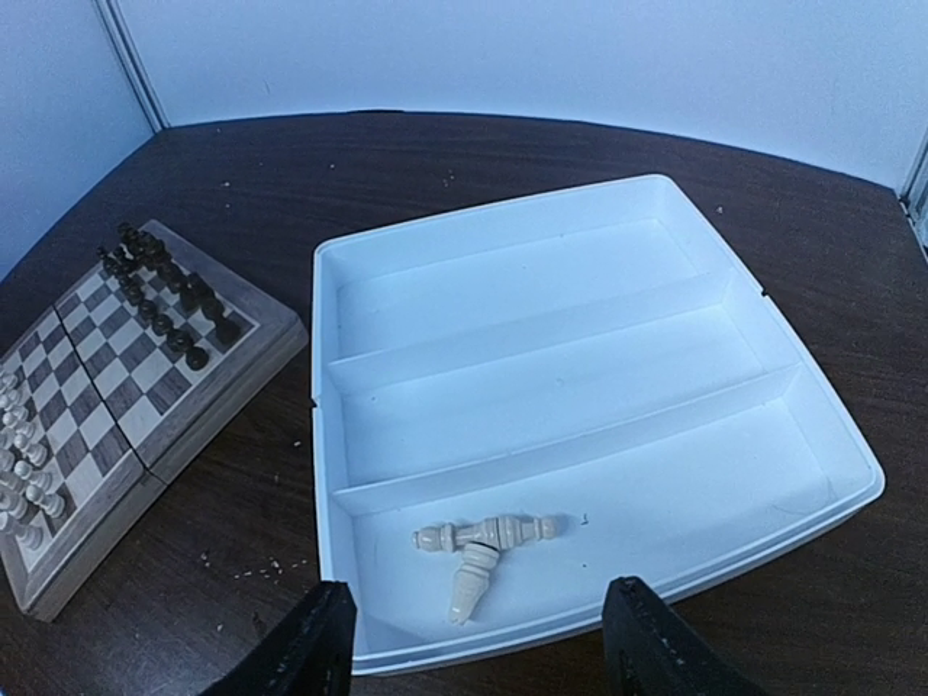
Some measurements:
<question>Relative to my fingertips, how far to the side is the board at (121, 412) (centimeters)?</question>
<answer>Approximately 24.4 centimeters left.</answer>
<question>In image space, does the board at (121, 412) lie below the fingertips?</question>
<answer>No.</answer>
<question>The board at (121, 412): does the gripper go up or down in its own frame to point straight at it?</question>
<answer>You'd move down.</answer>
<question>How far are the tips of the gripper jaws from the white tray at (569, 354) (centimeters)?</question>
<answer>The gap is 21.5 centimeters.</answer>
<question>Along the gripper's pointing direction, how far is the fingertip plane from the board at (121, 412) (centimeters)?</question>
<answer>17.2 centimeters in the pointing direction.</answer>
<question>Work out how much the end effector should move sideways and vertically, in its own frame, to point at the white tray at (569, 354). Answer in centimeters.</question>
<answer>Shift 5.7 centimeters right and 3.7 centimeters down.</answer>
